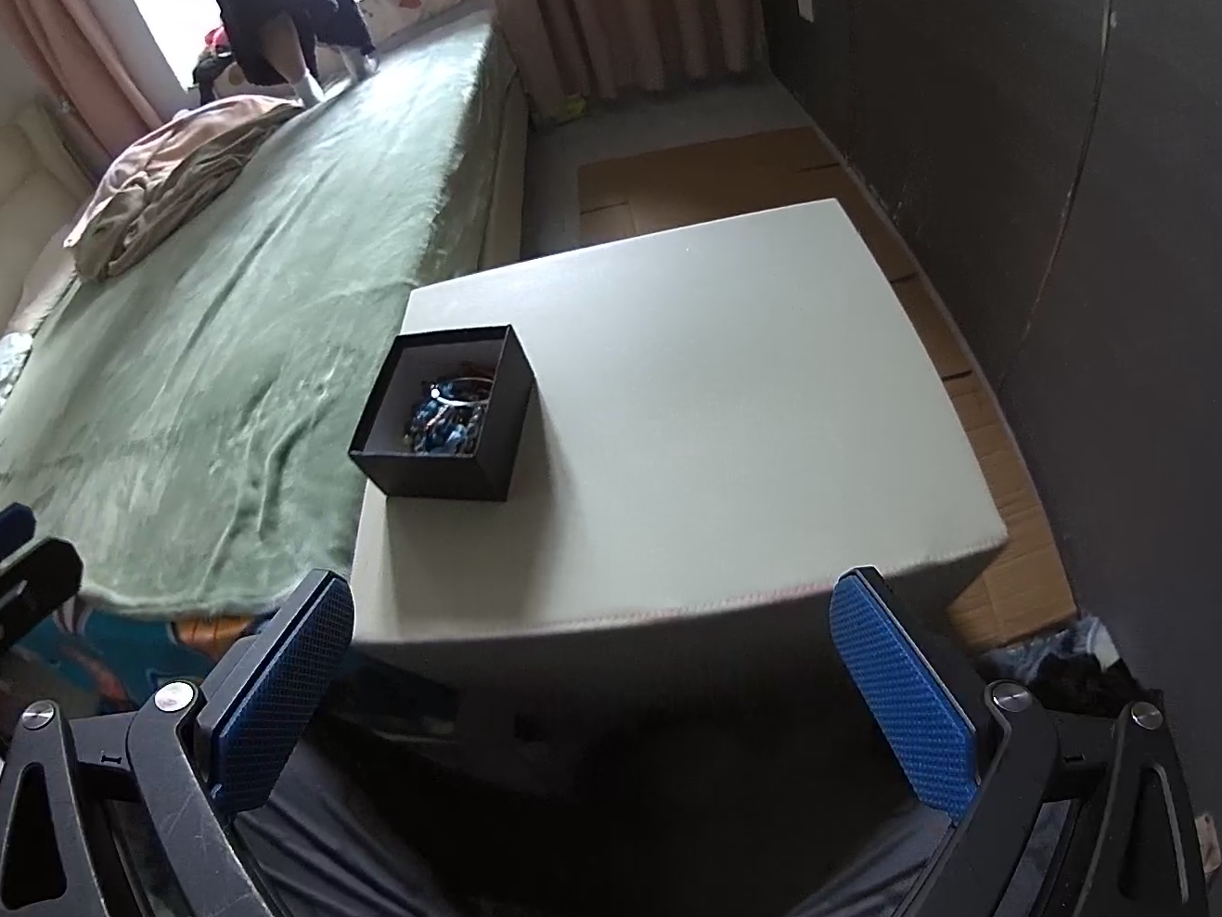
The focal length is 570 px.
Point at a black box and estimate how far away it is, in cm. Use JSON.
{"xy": [418, 361], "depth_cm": 45.4}
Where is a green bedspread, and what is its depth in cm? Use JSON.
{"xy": [175, 423], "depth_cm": 56.2}
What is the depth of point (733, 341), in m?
0.426
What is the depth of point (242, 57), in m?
1.132
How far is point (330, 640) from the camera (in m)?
0.097
